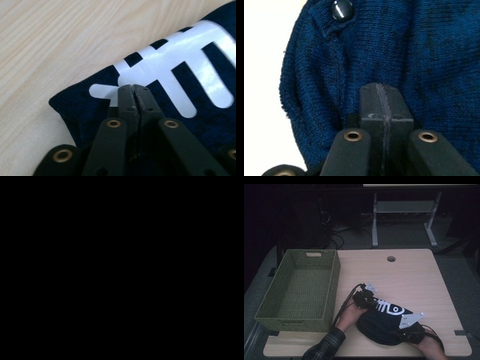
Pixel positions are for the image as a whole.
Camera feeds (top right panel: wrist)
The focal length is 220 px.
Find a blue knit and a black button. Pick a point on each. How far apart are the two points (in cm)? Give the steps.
Blue knit: at (470, 64), depth ~ 12.4 cm
Black button: at (342, 9), depth ~ 14.0 cm
Difference across the image ~ 8.2 cm
Depth difference = 14.0 - 12.4 = 1.6 cm
Total distance = sqrt(difference across the image**2 + depth difference**2) = sqrt(8.2**2 + 1.6**2) = 8.4 cm
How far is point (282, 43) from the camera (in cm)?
15.5
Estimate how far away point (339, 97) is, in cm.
11.8
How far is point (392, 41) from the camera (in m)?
0.12
